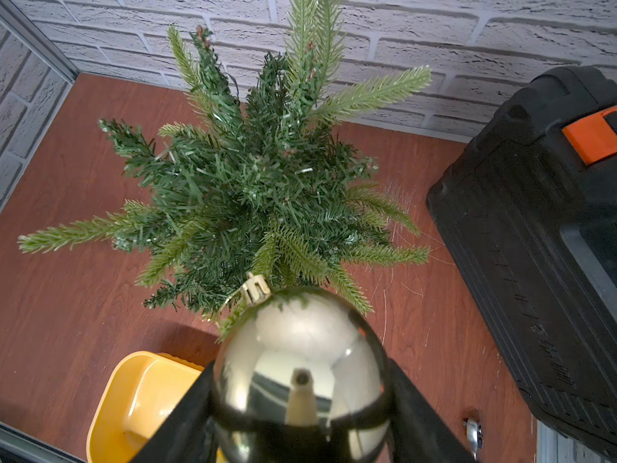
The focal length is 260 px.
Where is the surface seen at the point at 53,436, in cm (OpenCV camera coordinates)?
(-44.5, 33.4, 44.7)

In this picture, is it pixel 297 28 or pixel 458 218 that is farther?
pixel 458 218

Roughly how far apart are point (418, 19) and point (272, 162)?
36.6 centimetres

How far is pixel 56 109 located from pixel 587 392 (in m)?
1.122

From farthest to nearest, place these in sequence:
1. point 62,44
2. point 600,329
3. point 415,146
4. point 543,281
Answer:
point 62,44 → point 415,146 → point 543,281 → point 600,329

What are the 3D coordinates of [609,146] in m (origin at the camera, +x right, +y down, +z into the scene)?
(0.242, -0.064, 0.213)

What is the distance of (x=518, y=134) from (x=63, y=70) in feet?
3.170

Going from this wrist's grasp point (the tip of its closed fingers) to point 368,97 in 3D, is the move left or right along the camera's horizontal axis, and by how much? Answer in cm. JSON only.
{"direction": "right", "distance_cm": 4.1}

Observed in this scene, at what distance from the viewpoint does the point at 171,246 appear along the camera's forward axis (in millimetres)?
150

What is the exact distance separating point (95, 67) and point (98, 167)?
0.270 meters

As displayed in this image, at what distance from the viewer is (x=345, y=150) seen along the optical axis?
187 mm

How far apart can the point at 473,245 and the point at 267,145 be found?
34.6 cm

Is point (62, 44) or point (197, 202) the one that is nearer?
point (197, 202)

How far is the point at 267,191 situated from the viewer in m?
0.170

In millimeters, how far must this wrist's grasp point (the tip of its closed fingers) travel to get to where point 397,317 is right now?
405

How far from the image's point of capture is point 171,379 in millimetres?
457

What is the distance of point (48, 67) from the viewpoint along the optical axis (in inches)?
24.55

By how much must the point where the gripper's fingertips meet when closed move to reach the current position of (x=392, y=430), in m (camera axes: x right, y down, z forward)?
(0.027, 0.008, -0.015)

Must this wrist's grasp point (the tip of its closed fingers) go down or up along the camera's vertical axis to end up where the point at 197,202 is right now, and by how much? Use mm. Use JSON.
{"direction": "up", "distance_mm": 66}

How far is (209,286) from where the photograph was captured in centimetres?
22.0

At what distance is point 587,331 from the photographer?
253 mm

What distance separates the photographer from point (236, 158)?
0.550 ft

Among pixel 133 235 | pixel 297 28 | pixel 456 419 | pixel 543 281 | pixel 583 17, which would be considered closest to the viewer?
pixel 133 235

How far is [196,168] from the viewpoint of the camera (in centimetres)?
16.2

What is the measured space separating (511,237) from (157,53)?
715 mm

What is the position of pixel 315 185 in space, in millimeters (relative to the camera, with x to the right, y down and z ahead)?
(4, -30, 179)

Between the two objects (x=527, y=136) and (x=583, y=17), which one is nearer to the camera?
(x=527, y=136)
